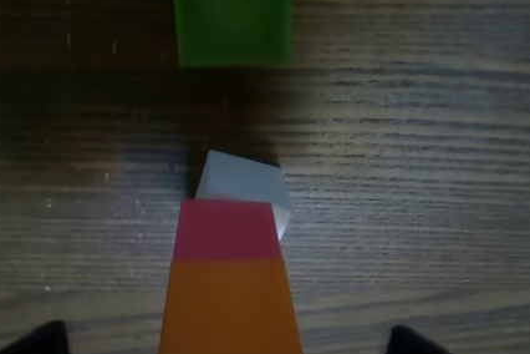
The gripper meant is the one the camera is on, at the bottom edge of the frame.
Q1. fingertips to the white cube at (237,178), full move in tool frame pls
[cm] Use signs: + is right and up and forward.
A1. 0.2, 2.5, 4.3

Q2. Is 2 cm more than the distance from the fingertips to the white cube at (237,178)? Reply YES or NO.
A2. NO.

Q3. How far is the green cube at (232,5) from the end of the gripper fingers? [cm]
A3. 7.8

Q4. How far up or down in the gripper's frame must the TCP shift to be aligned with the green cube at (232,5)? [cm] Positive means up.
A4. 7.3

